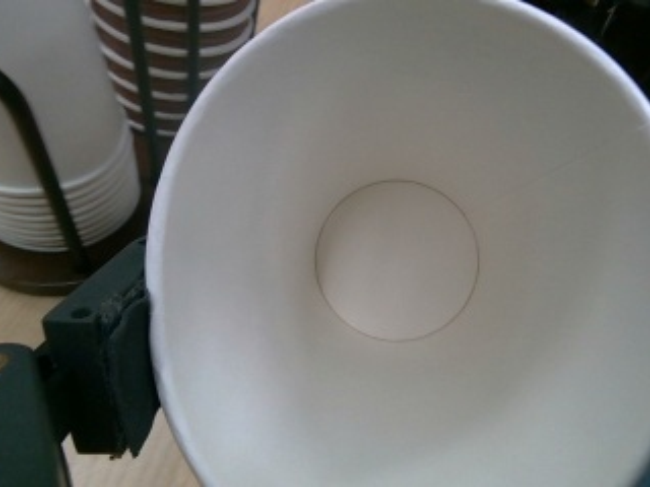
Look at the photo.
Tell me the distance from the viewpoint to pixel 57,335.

roughly 65 millimeters

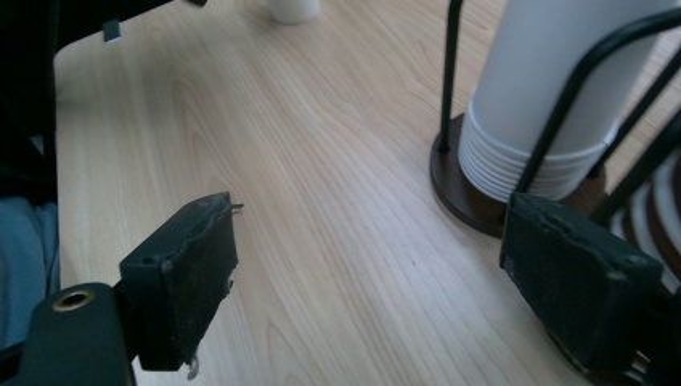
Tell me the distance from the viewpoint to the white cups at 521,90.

roughly 159 millimeters

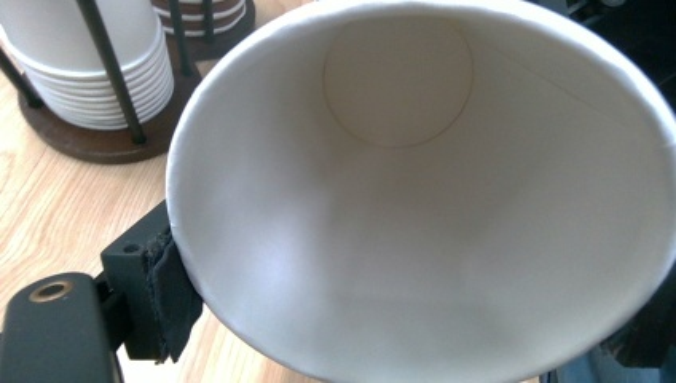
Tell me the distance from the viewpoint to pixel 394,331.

roughly 77 millimeters

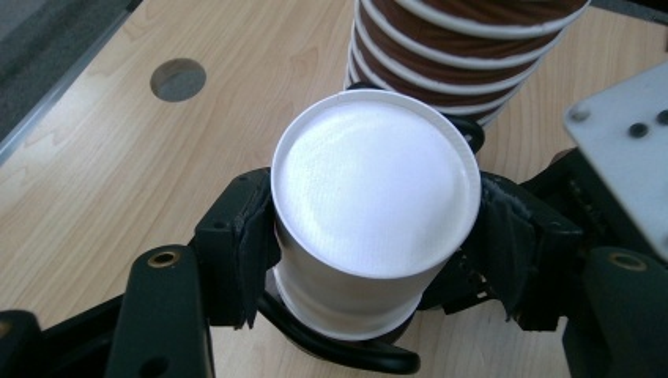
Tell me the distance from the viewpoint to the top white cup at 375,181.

roughly 90 millimeters

